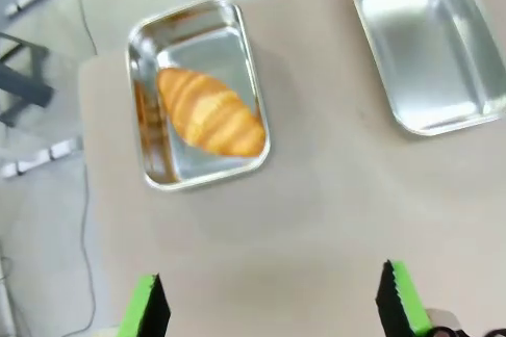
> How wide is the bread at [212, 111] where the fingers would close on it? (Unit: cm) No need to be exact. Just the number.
7
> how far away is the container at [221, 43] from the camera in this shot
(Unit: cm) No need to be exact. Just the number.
40
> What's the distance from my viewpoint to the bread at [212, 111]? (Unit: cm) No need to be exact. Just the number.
35
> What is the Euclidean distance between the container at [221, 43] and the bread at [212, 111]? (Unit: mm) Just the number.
99
